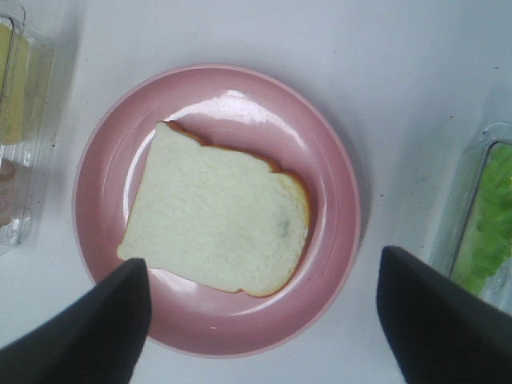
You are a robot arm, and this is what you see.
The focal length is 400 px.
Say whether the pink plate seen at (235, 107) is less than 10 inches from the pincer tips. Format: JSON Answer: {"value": true}
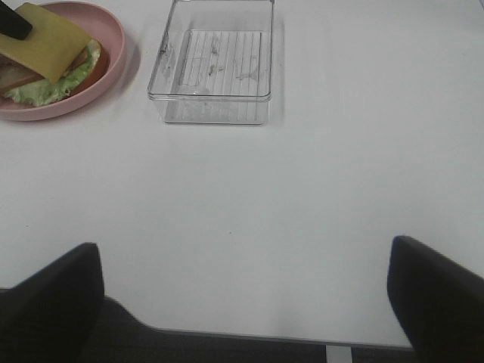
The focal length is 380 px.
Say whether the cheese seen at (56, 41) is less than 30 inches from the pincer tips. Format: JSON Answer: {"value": true}
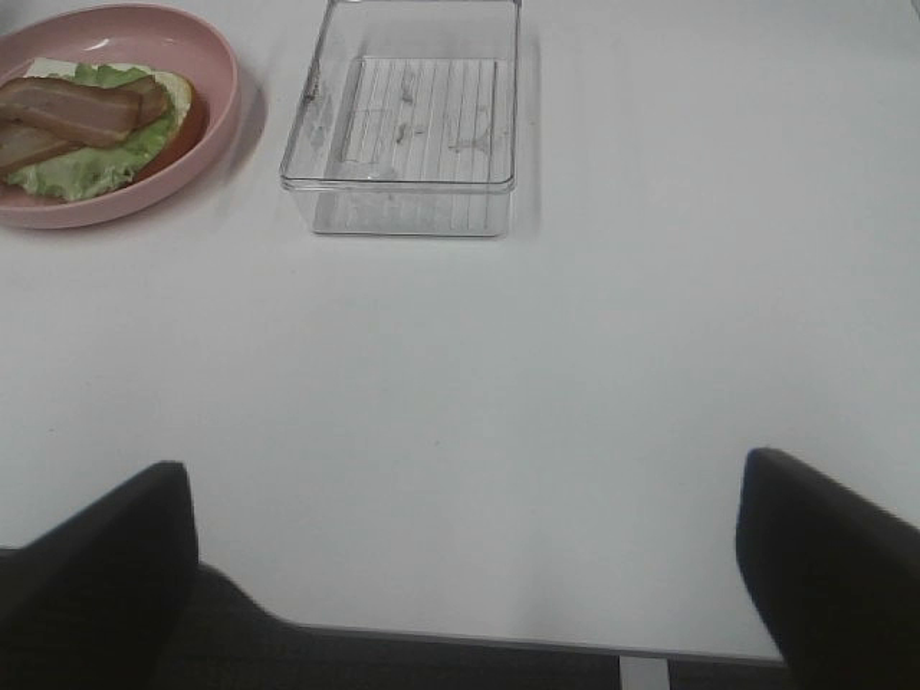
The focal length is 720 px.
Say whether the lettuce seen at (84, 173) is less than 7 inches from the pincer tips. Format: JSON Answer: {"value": false}
